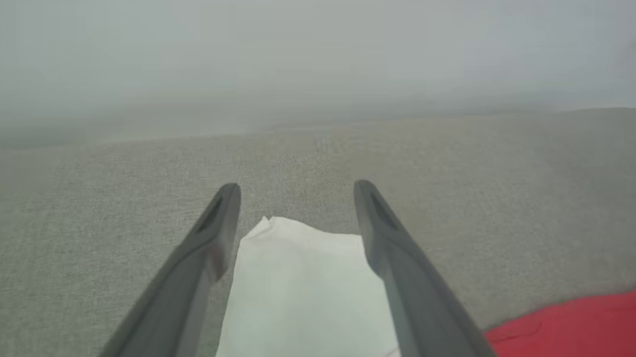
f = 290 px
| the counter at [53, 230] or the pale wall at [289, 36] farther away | pale wall |
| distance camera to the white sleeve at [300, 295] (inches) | 8.1 |
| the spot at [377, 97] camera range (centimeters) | 48.1 |
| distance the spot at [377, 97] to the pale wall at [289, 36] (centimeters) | 18.7 |
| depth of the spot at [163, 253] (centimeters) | 21.1 |
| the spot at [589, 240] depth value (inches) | 10.4 |
